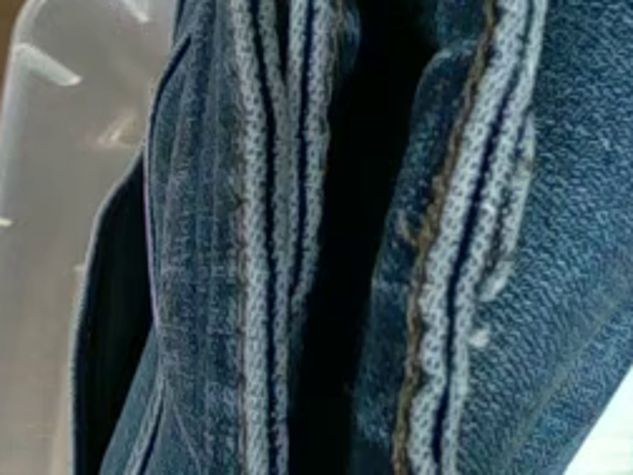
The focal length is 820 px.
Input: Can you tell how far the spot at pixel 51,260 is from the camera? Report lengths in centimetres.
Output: 27.0 cm
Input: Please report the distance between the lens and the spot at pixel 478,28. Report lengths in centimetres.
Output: 7.4 cm
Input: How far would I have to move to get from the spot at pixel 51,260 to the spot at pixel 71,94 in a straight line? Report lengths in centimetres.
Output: 5.6 cm
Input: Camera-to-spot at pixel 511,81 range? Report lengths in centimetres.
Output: 7.2 cm
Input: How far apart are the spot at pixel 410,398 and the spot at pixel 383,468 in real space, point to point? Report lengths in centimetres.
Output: 0.7 cm
